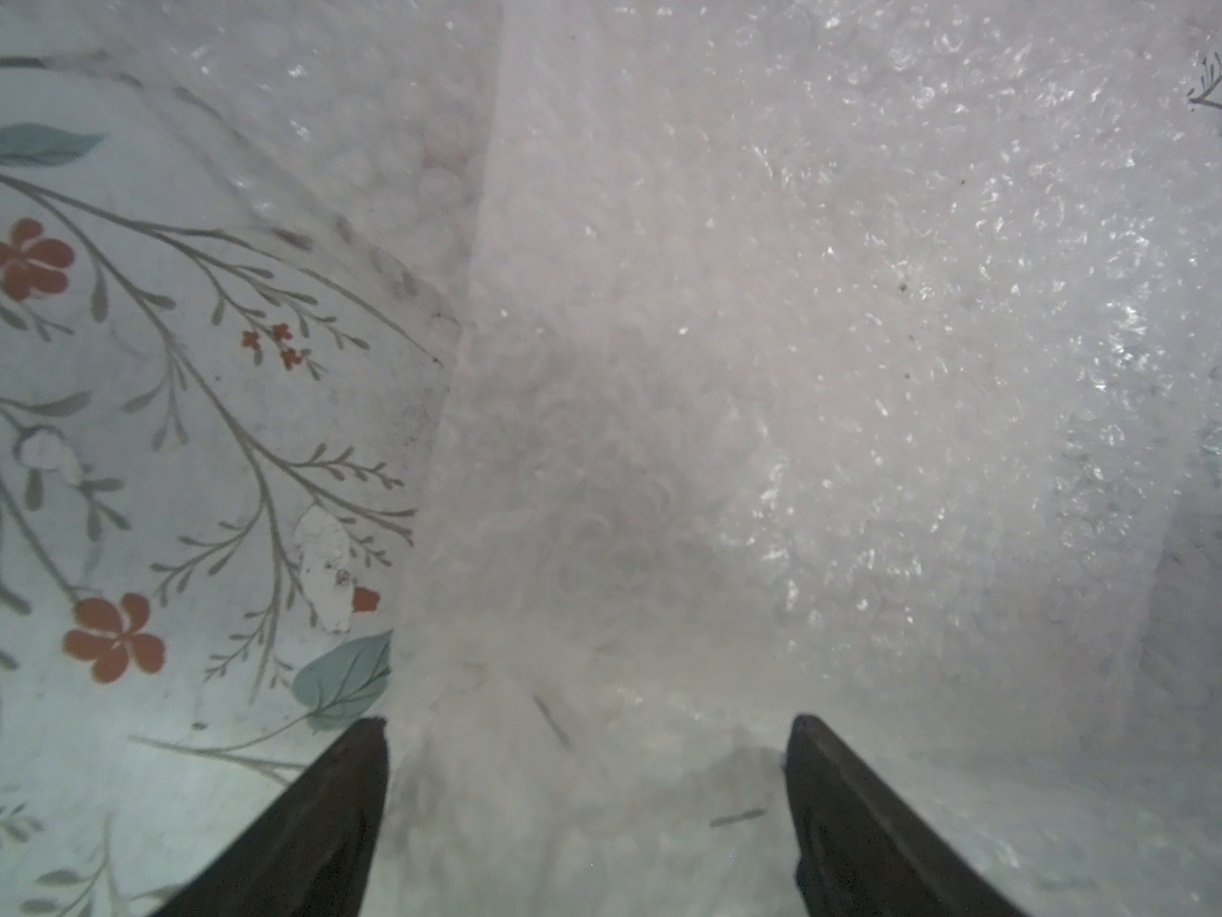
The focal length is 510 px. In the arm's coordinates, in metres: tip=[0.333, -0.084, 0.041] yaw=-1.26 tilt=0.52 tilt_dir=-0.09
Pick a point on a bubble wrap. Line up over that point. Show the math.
Bubble wrap: at (815, 358)
Where the gripper would land: (574, 670)
Error right in the picture ~ 0.065 m
Error up in the picture ~ 0.075 m
Picture right, in the arm's axes = (cos(yaw), sin(yaw)) = (cos(-1.26), sin(-1.26)) = (0.306, -0.952)
Picture up, in the arm's axes = (-sin(yaw), cos(yaw)) = (0.952, 0.306)
Move = error right * picture right + error up * picture up = 0.065 * (0.306, -0.952) + 0.075 * (0.952, 0.306) = (0.091, -0.039) m
Goal = tip + move = (0.333, -0.084) + (0.091, -0.039) = (0.424, -0.123) m
Distance to move = sqrt(0.091**2 + (-0.039)**2) = 0.099 m
Lined up before the move (within 0.02 m)? 0.099 >= 0.02, so no
